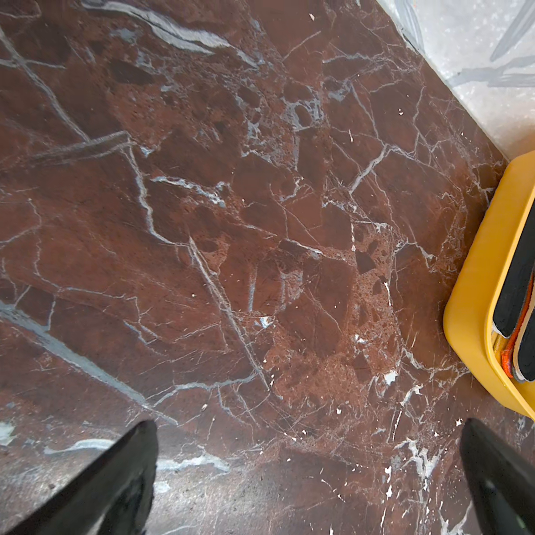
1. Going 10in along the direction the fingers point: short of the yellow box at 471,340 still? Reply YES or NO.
NO
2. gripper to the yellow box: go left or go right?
right
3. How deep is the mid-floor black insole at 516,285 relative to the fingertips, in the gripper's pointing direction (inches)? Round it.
12
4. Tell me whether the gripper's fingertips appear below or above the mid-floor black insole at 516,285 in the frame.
below
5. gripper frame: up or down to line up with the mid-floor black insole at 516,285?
down
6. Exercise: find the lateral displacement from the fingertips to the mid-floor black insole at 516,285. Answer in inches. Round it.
right by 11
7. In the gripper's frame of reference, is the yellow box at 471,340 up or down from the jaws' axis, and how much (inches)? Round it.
down by 6
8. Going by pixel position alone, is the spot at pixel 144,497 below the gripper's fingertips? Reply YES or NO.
YES
